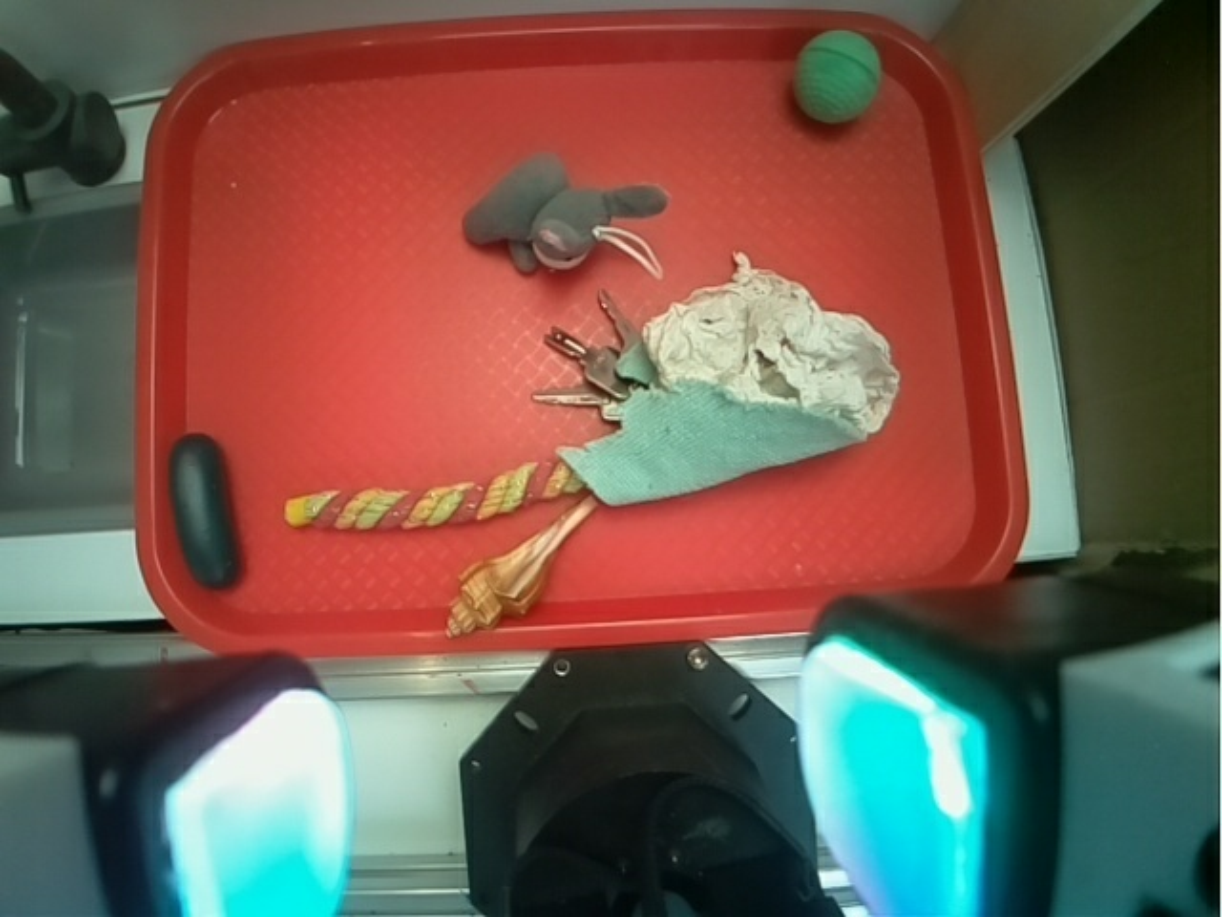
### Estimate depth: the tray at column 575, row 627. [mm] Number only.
277

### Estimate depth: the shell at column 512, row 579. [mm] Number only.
279

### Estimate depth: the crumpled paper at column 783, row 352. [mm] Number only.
288

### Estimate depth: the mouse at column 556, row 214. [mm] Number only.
277

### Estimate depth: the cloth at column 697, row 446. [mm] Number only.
285

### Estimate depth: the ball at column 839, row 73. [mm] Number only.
292

